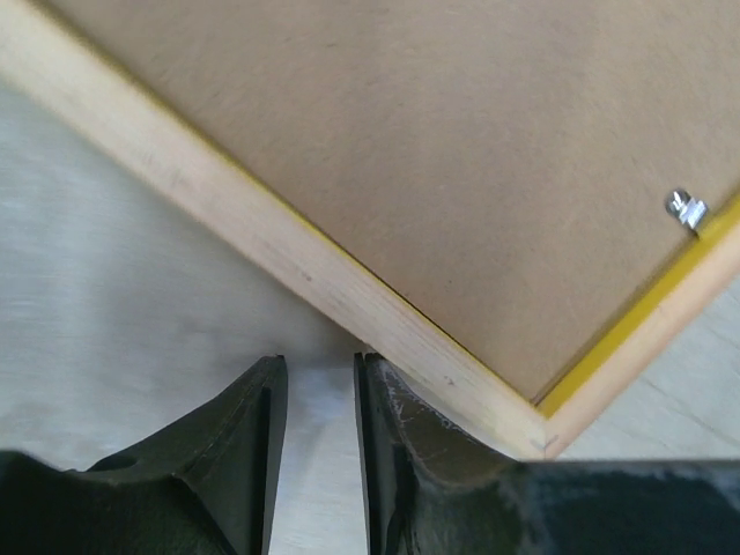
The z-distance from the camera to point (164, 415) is 6 inches.
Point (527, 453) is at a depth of 7 inches.
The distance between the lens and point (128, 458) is 3 inches.
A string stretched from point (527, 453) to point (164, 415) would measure 5 inches.
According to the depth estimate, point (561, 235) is 6 inches from the camera.
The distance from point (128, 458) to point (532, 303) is 5 inches.
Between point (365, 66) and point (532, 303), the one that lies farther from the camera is point (532, 303).
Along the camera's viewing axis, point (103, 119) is 4 inches out.
